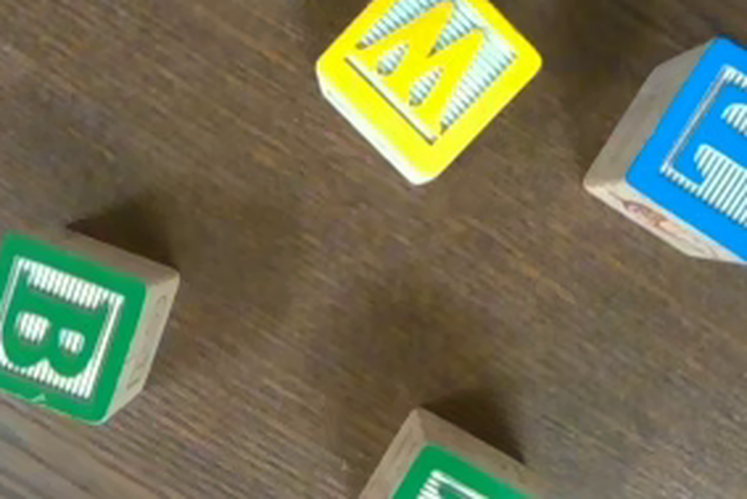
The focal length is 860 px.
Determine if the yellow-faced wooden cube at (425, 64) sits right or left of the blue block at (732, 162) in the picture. left
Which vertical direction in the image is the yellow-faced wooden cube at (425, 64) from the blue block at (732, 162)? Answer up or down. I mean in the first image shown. up
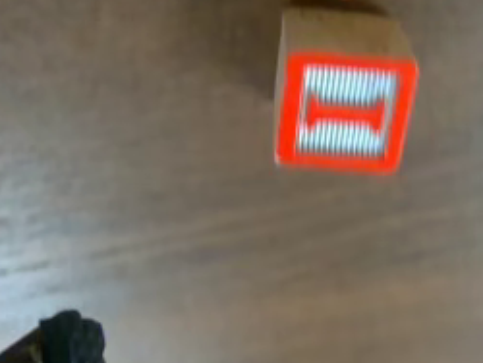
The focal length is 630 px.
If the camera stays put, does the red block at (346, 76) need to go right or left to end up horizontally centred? left
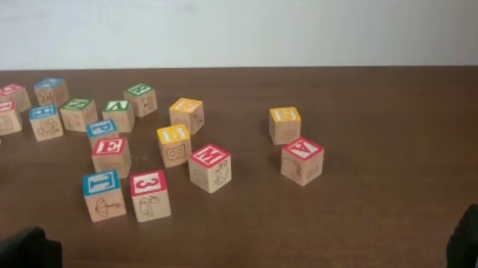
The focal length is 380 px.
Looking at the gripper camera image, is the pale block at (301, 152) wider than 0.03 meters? Yes.
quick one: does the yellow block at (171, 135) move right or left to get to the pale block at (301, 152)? right
